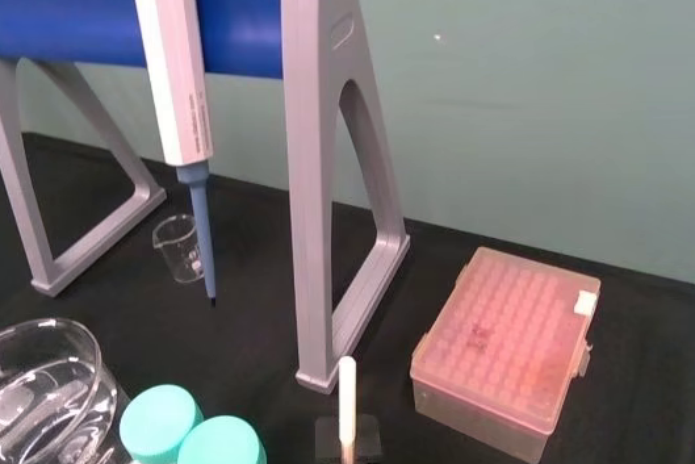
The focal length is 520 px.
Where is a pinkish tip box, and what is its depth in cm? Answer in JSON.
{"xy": [498, 360], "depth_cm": 30.4}
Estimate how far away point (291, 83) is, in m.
0.26
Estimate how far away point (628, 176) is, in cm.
64.4
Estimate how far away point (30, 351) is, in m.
0.29
